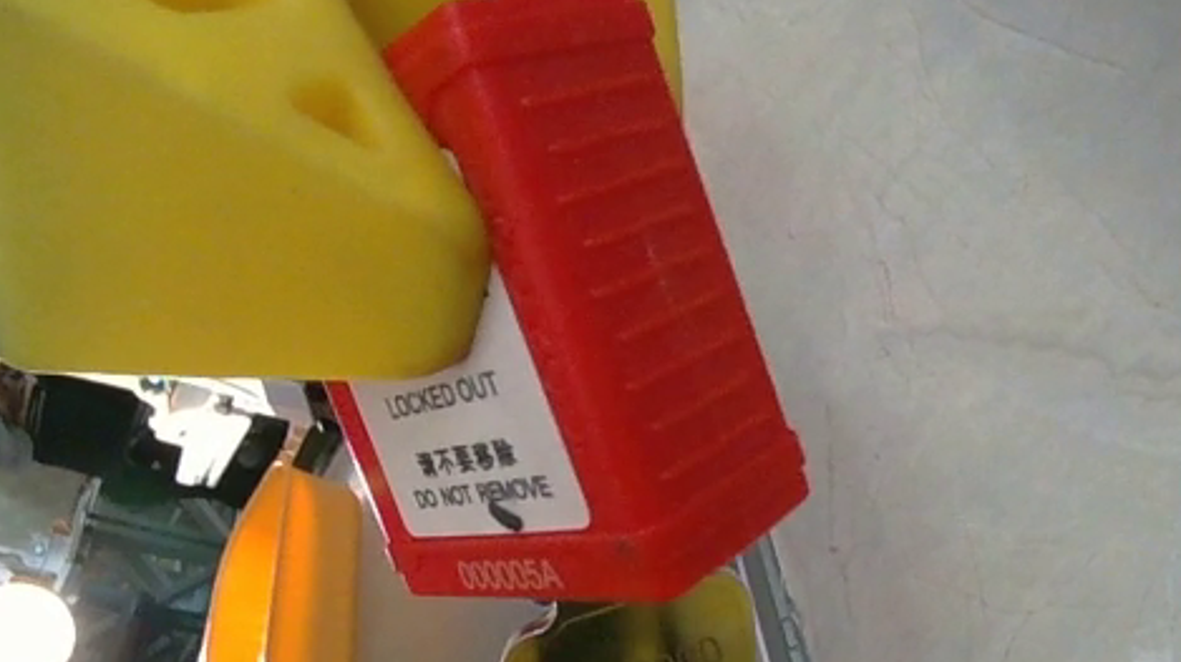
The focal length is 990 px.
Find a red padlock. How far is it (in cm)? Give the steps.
Pixel: (593, 275)
Opposite edges: (425, 22), (630, 603)
Size in pixels = √((630 − 425)² + (603 − 22)²) = 616 px
Actual size ≈ 4.4 cm
Depth = focal length × actual size ÷ size in pixels = 990 × 4.4 ÷ 616 = 7.1 cm
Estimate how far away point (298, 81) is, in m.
0.066
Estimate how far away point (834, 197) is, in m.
0.380
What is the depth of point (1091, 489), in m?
0.250
